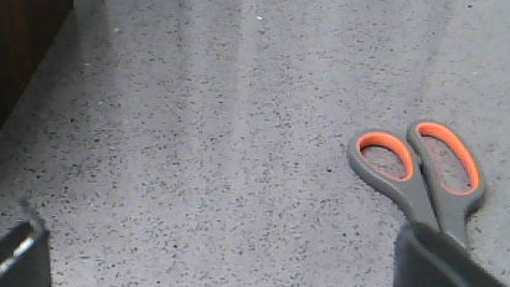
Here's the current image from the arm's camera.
Is the scissors lost if only the left half of the frame is kept? yes
Once the photo is flipped top to bottom, which side of the frame holds the scissors, left or right? right
